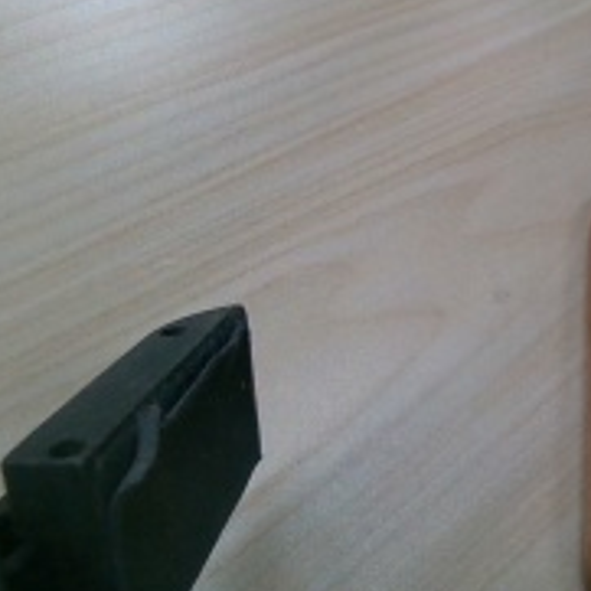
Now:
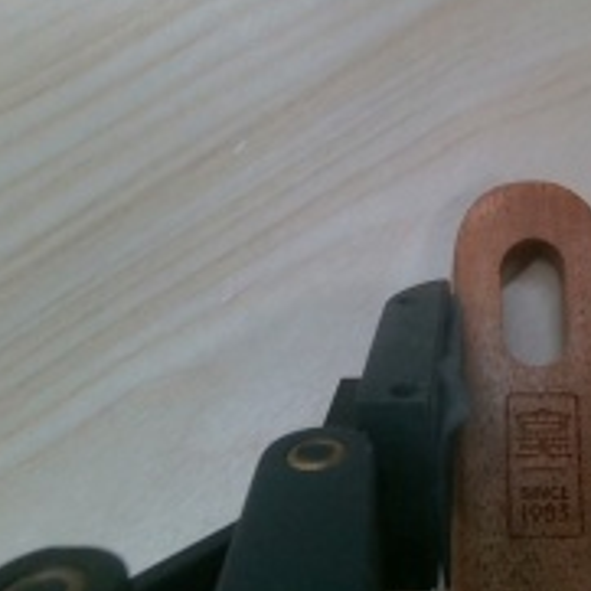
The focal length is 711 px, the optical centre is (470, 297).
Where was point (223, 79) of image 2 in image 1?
[347, 86]
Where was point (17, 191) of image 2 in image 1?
[202, 141]
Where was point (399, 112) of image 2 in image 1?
[470, 116]
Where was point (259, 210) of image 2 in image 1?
[376, 167]
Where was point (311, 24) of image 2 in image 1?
[407, 58]
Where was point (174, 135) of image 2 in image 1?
[314, 116]
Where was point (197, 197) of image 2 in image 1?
[332, 155]
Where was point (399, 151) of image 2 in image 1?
[472, 139]
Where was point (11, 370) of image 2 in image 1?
[198, 254]
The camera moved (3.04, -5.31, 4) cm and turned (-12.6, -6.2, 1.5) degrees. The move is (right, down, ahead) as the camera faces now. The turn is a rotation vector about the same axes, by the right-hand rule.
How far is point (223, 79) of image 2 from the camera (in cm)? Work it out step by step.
Match in image 1: (347, 86)
Lens distortion: small
With the camera's turn undone = (347, 86) rotated by (12.6, 6.2, -1.5) degrees = (409, -92)
Parallax in x = 409 - 223 = 186 px
Pixels from centre = 409 - 470 = -61 px
Depth = (focal length * move right - pixels from centre * move ahead) / parallax = (711 * 3.04 - (-61) * 4) / 186 = (2161.44 - (-244)) / 186 = 2405.44 / 186 = 12.9 cm
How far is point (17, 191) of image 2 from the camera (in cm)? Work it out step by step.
Match in image 1: (202, 141)
Lens distortion: small
With the camera's turn undone = (202, 141) rotated by (12.6, 6.2, -1.5) degrees = (265, -19)
Parallax in x = 265 - 17 = 248 px
Pixels from centre = 265 - 470 = -205 px
Depth = (focal length * move right - pixels from centre * move ahead) / parallax = (711 * 3.04 - (-205) * 4) / 248 = (2161.44 - (-820)) / 248 = 2981.44 / 248 = 12.0 cm
